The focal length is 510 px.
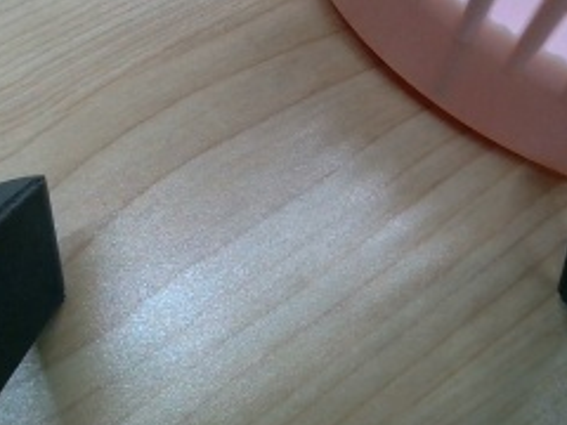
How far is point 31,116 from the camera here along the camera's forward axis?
114 millimetres

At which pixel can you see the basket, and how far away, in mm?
[535, 64], 87 mm

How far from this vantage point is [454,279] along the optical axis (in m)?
0.104

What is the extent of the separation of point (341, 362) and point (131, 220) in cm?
5.1

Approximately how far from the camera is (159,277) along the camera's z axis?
0.336 ft

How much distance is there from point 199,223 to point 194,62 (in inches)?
1.59

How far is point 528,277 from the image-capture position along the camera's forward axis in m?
0.104

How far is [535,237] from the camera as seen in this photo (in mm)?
107

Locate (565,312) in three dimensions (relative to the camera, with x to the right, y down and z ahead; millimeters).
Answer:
(56, 20, 102)

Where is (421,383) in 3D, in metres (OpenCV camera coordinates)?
(0.026, 0.032, 0.097)

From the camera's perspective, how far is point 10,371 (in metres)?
0.073

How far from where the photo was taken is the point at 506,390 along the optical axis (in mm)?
97

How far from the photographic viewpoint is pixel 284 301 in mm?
102

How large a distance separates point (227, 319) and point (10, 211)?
0.146 ft

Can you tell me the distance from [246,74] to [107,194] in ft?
0.138

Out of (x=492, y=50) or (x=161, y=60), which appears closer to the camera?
(x=492, y=50)

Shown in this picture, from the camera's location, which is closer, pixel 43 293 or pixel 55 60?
pixel 43 293
